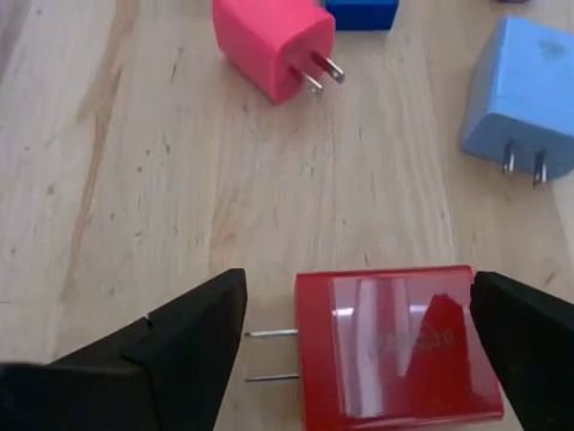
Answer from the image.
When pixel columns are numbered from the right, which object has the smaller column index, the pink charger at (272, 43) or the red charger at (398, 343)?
The red charger
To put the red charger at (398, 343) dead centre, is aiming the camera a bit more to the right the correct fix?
Yes
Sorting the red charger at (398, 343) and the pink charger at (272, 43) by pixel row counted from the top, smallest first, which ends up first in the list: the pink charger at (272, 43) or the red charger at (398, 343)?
The pink charger
